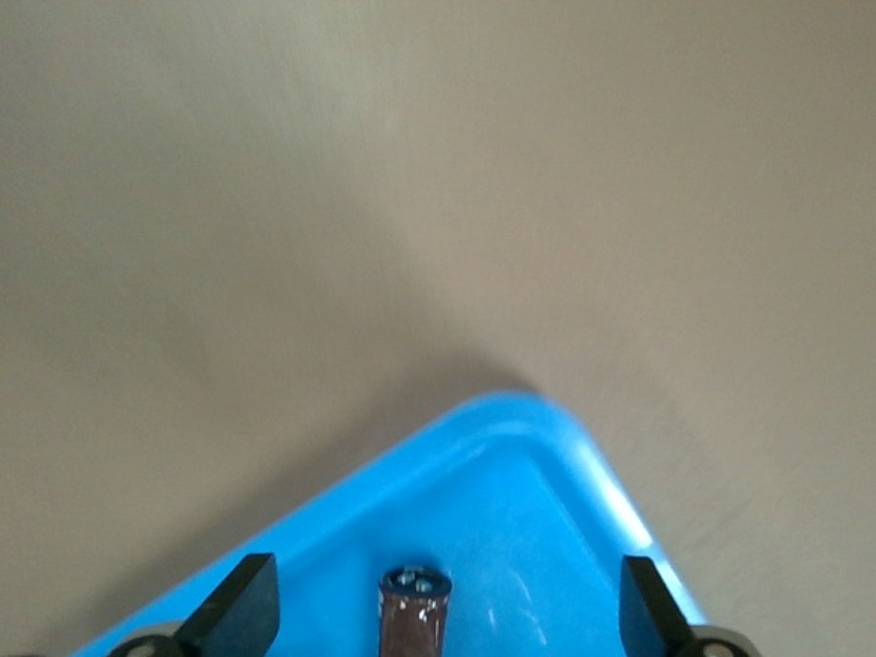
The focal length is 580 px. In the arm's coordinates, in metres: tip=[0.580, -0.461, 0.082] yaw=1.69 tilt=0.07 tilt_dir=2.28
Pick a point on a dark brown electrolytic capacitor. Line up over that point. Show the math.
Dark brown electrolytic capacitor: pixel (415, 593)
Spot straight below the gripper: (450, 512)
Gap right in the picture ≈ -0.014 m
Gap up in the picture ≈ -0.024 m
Picture right, in the arm's axes = (cos(yaw), sin(yaw)) = (cos(1.69), sin(1.69)) = (-0.119, 0.993)
Picture up, in the arm's axes = (-sin(yaw), cos(yaw)) = (-0.993, -0.119)
Move = gap right × picture right + gap up × picture up = -0.014 × (-0.119, 0.993) + (-0.024) × (-0.993, -0.119) = (0.025, -0.011) m
New position = tip + move = (0.580, -0.461) + (0.025, -0.011) = (0.605, -0.472) m
Length of the move = √(0.025² + (-0.011)²) = 0.027 m
Lined up before moving (within 0.02 m)? 0.027 ≥ 0.02, so no
